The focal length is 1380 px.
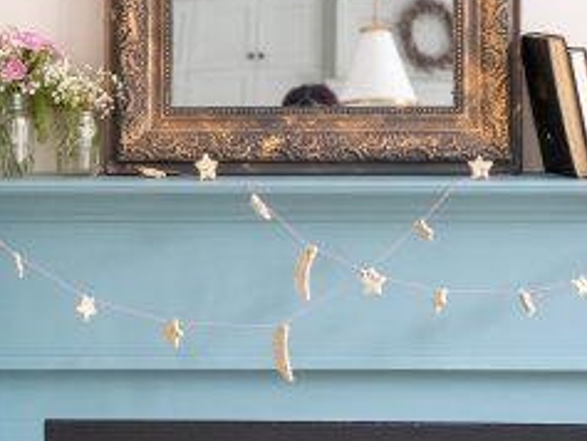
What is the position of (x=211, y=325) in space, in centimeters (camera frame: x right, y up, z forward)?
(-13, -17, 225)

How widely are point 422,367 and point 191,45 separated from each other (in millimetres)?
643

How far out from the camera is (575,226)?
2.21 metres

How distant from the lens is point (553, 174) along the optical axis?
2.23 meters

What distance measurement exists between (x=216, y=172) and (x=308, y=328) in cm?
29

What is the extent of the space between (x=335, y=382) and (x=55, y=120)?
631 millimetres

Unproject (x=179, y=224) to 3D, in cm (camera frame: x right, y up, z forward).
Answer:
(-18, -1, 223)

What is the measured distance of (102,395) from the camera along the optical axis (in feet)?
7.60

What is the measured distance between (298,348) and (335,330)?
2.6 inches

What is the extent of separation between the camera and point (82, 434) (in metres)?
2.33

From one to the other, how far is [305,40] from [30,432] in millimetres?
798

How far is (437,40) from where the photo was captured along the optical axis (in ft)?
7.41

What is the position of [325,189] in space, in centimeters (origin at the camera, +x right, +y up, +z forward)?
(5, 5, 214)

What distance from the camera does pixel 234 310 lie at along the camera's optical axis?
2.24 metres

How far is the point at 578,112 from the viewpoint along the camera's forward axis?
216cm

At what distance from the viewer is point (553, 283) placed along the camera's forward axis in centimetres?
223

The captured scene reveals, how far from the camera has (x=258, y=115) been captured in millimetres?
2264

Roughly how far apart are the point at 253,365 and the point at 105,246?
307mm
